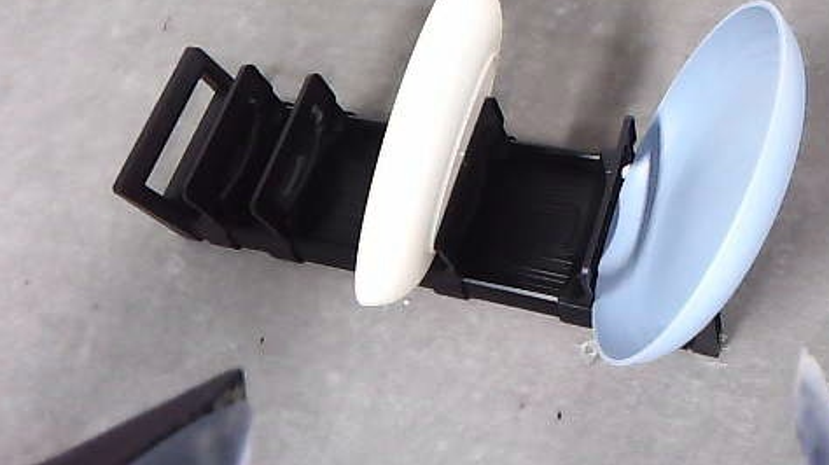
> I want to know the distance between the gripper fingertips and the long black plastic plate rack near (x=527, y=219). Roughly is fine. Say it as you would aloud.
sixteen inches
